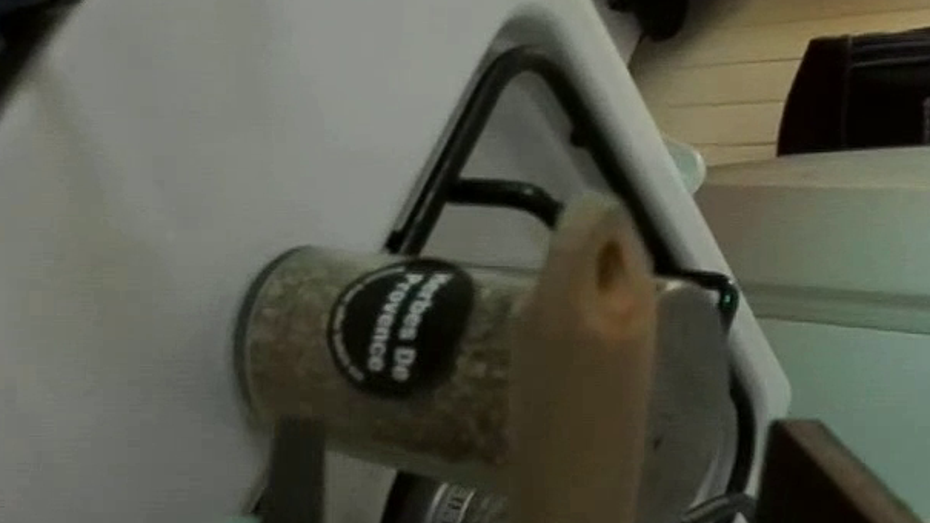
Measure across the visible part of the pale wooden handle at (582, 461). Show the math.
Actual size ≈ 1.9 cm
Endpoints: (508, 457), (643, 466)
Apparent size = √((643 − 508)² + (466 − 457)²) = 135 px
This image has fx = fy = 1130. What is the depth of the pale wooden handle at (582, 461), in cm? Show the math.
Distance = focal length × actual size / apparent size = 1130 × 1.9 / 135 = 15.9 cm
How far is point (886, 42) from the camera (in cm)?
140.7
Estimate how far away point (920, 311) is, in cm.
54.6
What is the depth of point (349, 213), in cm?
25.8
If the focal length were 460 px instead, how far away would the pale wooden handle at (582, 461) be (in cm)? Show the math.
Distance = focal length × actual size / apparent size = 460 × 1.9 / 135 = 6.5 cm
